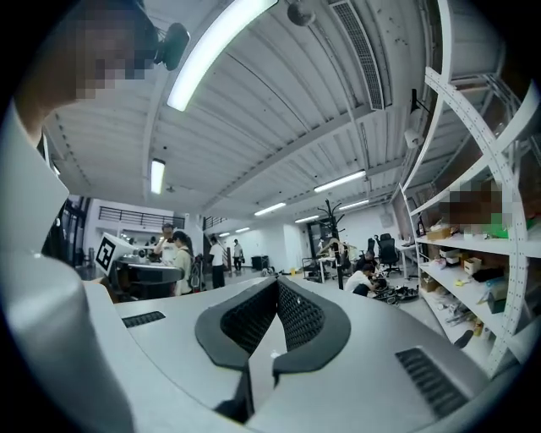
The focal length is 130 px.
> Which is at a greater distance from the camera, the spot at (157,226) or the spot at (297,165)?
the spot at (157,226)
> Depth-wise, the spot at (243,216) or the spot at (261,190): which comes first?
the spot at (261,190)
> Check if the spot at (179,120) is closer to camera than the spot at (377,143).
yep
